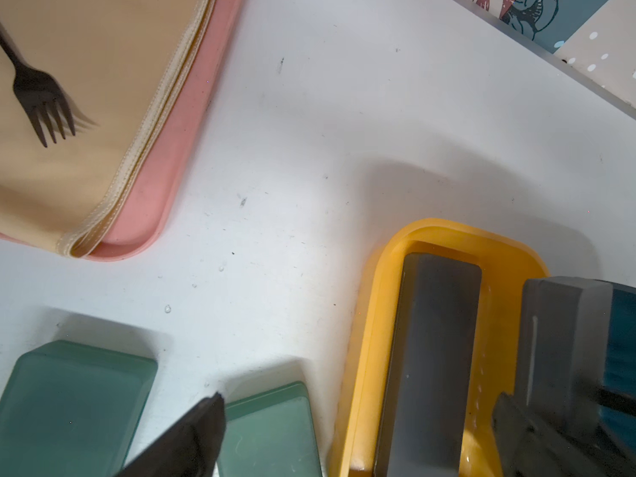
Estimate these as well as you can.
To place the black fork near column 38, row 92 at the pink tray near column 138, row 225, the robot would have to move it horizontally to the right in the image.
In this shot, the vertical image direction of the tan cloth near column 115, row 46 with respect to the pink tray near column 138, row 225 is up.
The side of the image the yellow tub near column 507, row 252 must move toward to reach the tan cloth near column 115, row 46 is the left.
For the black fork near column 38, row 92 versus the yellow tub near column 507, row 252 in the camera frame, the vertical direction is up.
